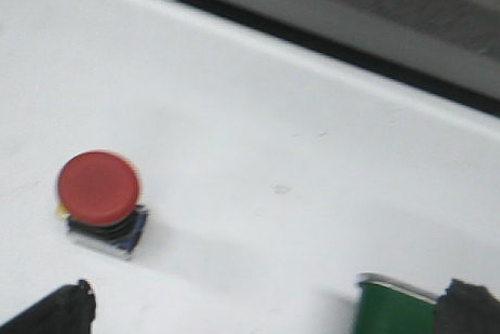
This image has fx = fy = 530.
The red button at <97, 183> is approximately 1.4 inches in width.
